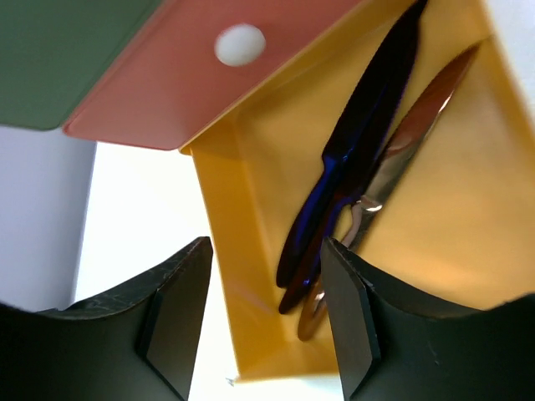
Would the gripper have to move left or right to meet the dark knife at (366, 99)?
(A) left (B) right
B
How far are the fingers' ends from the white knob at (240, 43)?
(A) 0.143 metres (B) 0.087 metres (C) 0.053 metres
B
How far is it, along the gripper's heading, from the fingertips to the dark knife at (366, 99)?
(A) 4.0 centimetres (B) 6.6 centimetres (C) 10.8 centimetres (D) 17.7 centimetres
C
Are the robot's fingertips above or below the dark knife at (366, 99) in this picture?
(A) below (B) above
A
